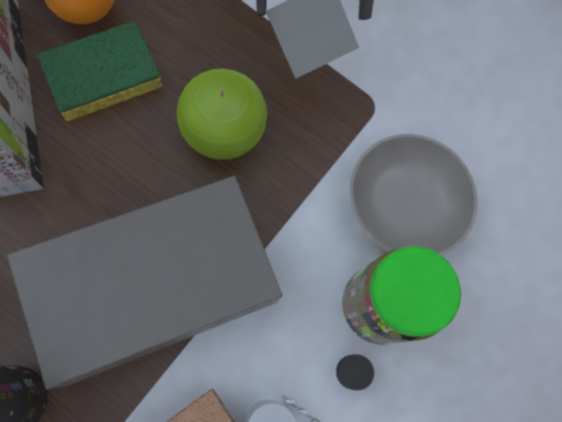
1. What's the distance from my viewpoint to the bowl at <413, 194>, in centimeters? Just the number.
52.6
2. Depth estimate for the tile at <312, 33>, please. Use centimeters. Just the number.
47.1
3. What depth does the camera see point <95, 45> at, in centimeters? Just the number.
51.1
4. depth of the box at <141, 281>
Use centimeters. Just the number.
43.0
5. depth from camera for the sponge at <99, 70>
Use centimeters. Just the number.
50.5
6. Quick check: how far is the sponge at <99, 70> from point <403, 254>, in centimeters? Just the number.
31.3
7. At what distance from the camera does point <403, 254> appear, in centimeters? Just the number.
40.4
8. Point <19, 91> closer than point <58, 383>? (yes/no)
no
